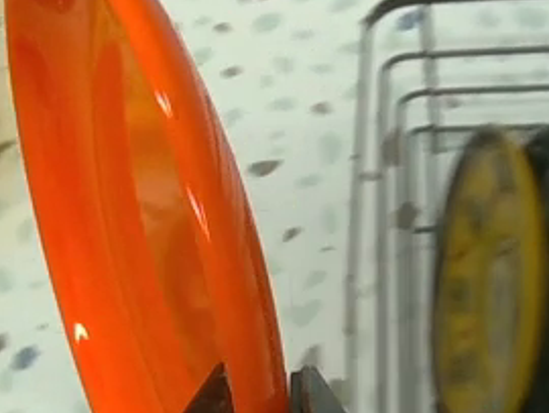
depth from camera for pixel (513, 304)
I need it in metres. 0.313 m
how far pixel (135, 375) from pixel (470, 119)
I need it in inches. 12.8 in
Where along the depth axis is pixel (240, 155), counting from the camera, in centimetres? 49.8 cm
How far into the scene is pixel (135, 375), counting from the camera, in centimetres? 21.6 cm
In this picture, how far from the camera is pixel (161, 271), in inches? 7.9 in
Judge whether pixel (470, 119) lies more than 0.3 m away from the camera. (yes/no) yes
